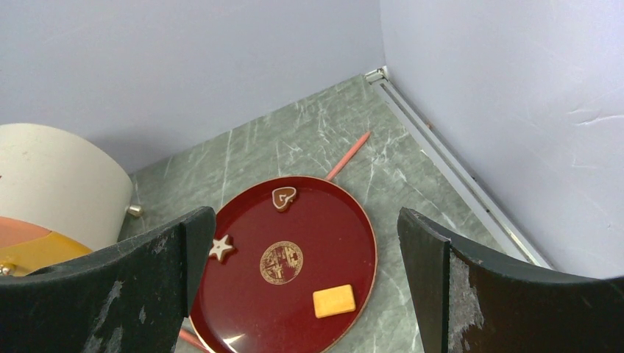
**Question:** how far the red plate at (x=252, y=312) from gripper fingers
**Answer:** 0.375 meters

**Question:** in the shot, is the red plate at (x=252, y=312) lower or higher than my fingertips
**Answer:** lower

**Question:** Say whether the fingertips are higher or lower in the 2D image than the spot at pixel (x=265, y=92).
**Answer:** lower

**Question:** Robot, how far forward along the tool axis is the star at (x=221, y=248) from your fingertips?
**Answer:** 0.166 meters

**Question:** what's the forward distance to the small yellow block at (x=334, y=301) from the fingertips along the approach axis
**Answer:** 0.066 meters

